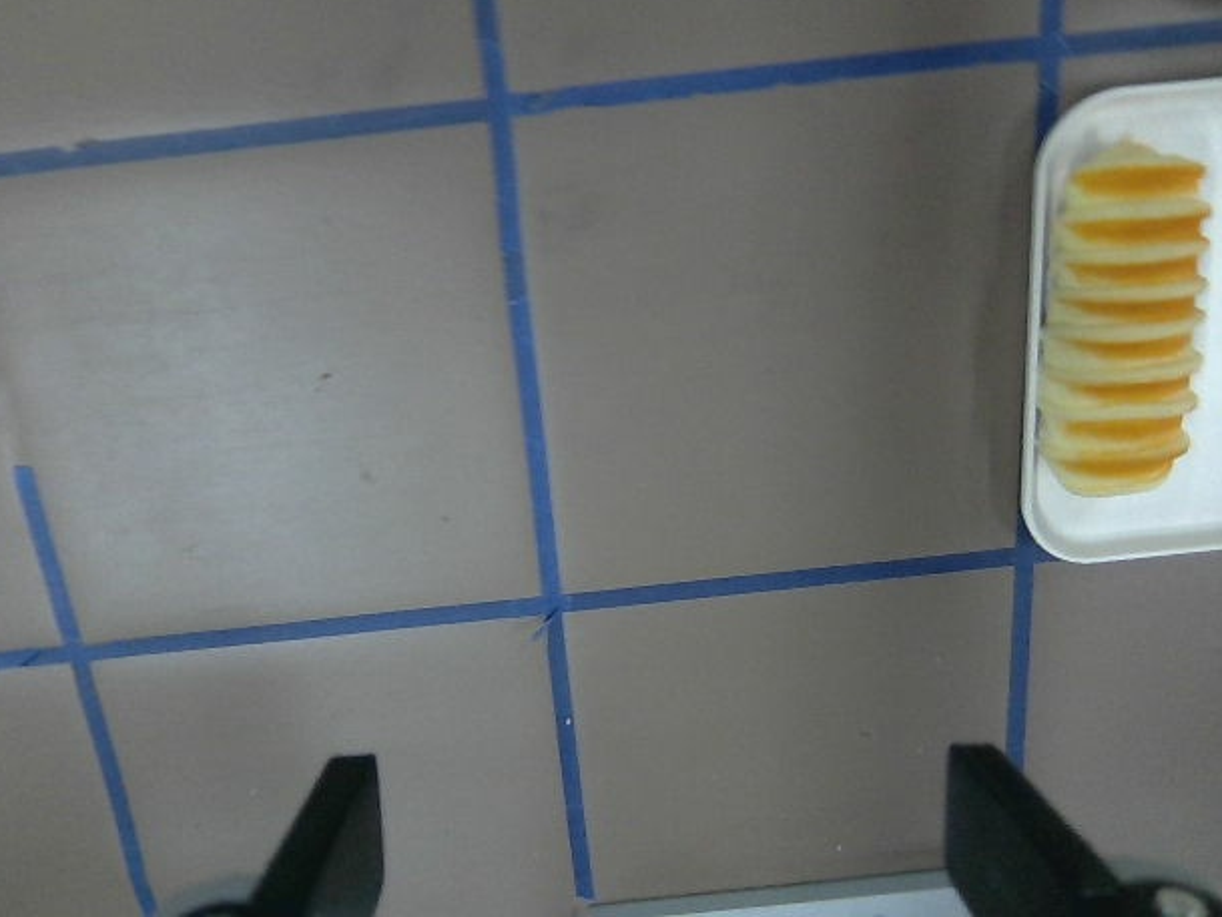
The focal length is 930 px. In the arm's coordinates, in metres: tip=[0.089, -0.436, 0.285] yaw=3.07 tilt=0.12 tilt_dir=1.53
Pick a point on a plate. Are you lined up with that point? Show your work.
Plate: at (1178, 119)
Going straight down, the gripper lands at: (611, 417)
Error right in the image ≈ 0.250 m
Error up in the image ≈ 0.129 m
Image right, in the arm's axes = (cos(yaw), sin(yaw)) = (cos(3.07), sin(3.07)) = (-0.997, 0.072)
Image up, in the arm's axes = (-sin(yaw), cos(yaw)) = (-0.072, -0.997)
Move = error right × image right + error up × image up = 0.250 × (-0.997, 0.072) + 0.129 × (-0.072, -0.997) = (-0.259, -0.111) m
Goal = tip + move = (0.089, -0.436) + (-0.259, -0.111) = (-0.170, -0.547) m
Length of the move = √((-0.259)² + (-0.111)²) = 0.282 m
Lined up (within 0.02 m)? 0.282 ≥ 0.02, so no
